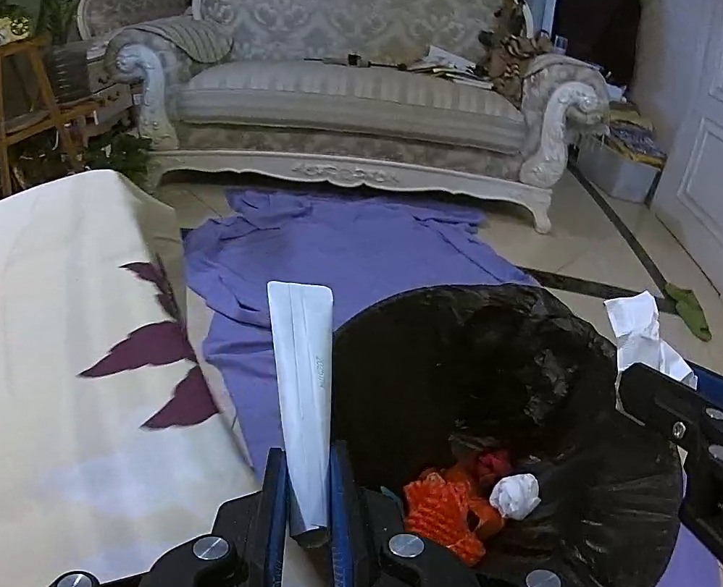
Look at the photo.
Between the spot at column 408, row 359 and the spot at column 40, row 176, the lens is nearest to the spot at column 408, row 359.
The spot at column 460, row 185 sits 160.9 centimeters from the camera.
The distance from the camera to the spot at column 501, row 346 is 36.2 centimeters.
The estimated depth of the spot at column 384, row 519 from the camera is 8.4 centimeters.
